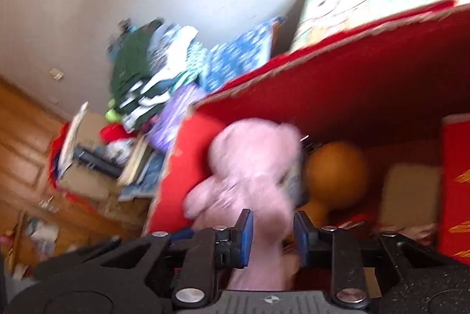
Suppose the orange gourd located at (336, 174) gets flicked horizontally so it crosses the whole picture before leaving. Does it go right or left?
1. right 2. left
Answer: 2.
Should a planner that only sees the left half of the picture be able to grasp the orange gourd located at (336, 174)?
1. yes 2. no
Answer: 2.
